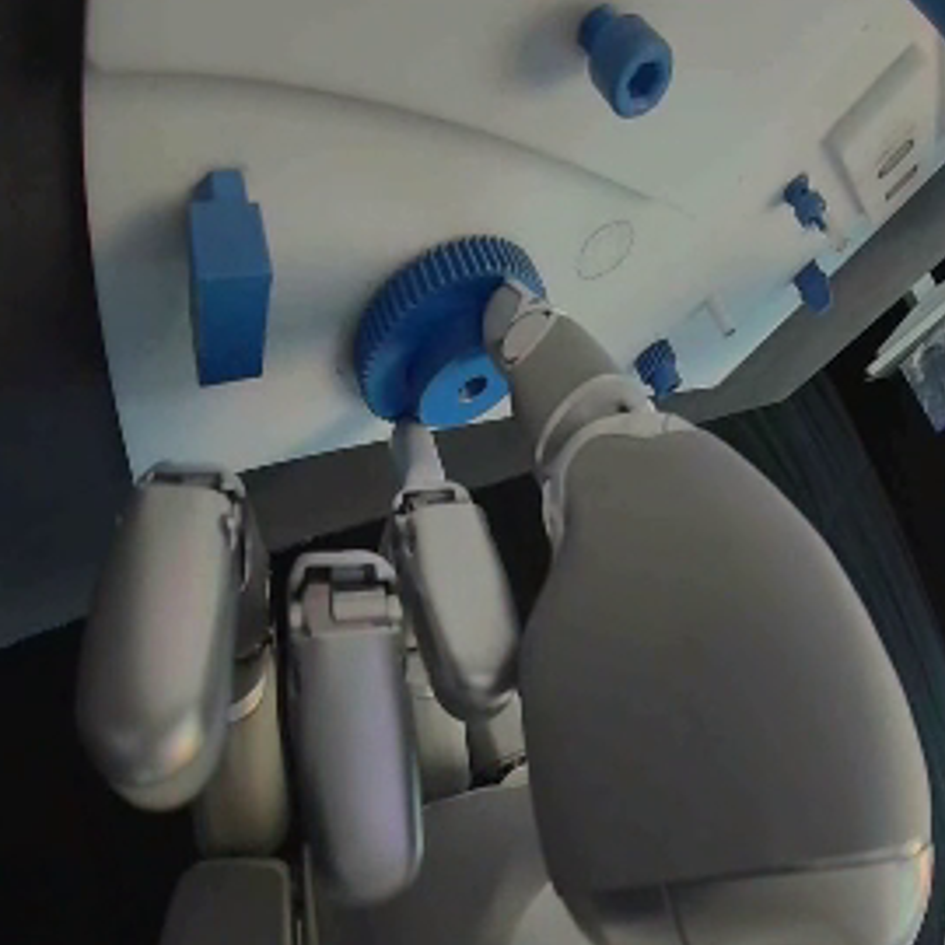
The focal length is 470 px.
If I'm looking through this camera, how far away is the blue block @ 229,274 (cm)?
5.7 cm
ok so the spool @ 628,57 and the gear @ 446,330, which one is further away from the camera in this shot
The gear
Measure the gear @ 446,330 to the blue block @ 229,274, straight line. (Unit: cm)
6.4 cm
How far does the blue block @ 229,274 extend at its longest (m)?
0.031 m
